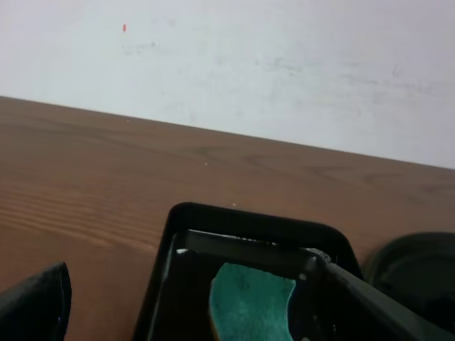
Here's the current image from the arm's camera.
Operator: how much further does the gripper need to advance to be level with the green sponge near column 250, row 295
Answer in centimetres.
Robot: 10.9 centimetres
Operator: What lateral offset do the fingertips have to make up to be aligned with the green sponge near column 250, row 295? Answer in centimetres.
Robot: 4.6 centimetres to the right
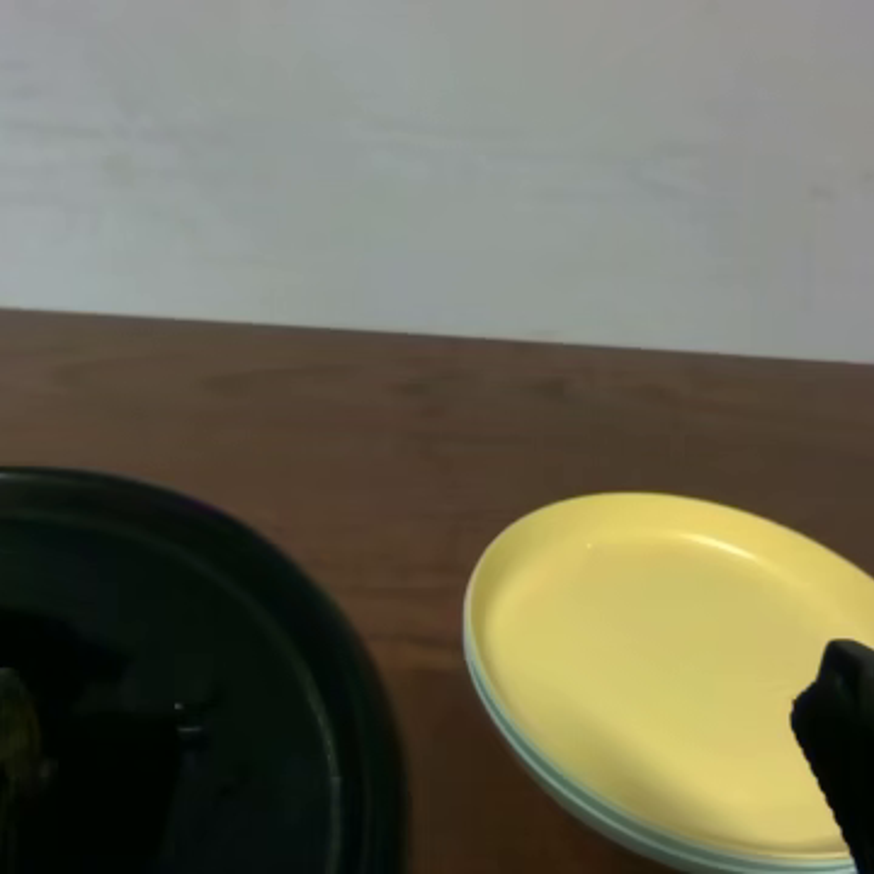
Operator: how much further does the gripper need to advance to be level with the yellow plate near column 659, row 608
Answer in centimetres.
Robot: 21.5 centimetres
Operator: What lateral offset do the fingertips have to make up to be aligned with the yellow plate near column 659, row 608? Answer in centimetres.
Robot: 11.3 centimetres to the right
